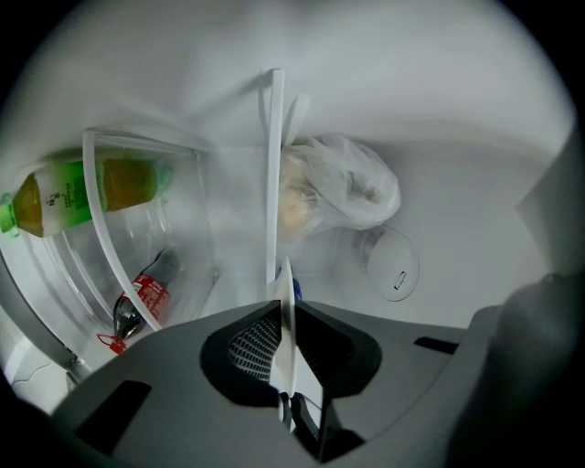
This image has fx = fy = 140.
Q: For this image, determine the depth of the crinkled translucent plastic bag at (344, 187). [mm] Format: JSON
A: {"value_mm": 188}
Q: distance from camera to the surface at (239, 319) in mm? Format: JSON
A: {"value_mm": 72}
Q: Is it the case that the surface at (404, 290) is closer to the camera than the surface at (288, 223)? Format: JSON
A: {"value": true}
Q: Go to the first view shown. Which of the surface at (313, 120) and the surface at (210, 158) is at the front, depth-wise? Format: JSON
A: {"value": "surface at (313, 120)"}
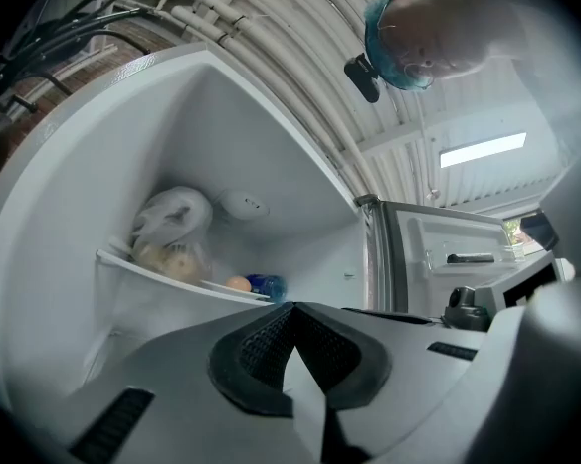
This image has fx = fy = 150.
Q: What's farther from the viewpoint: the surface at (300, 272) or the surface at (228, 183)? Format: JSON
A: {"value": "surface at (300, 272)"}
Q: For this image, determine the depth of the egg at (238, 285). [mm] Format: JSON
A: {"value_mm": 294}
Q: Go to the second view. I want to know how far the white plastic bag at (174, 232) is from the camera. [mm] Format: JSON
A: {"value_mm": 268}
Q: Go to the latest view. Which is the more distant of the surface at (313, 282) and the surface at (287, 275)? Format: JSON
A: {"value": "surface at (287, 275)"}
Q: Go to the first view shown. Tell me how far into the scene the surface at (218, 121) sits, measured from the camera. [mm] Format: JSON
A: {"value_mm": 132}
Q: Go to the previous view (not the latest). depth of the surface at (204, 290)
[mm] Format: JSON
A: {"value_mm": 361}
